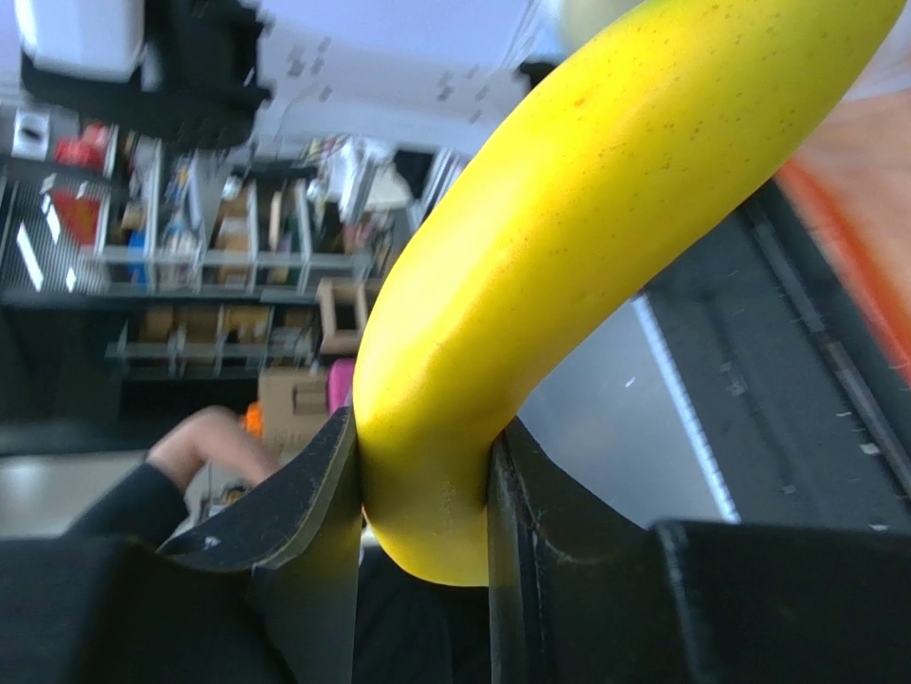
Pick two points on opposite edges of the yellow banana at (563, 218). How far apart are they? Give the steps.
Actual size ≈ 3.3 cm
Edge pixels: (477, 155), (647, 279)
Size in pixels = √((647 - 477)² + (279 - 155)²) = 210 px
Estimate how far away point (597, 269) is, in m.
0.090
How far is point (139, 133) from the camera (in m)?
0.367
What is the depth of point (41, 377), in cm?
412.8
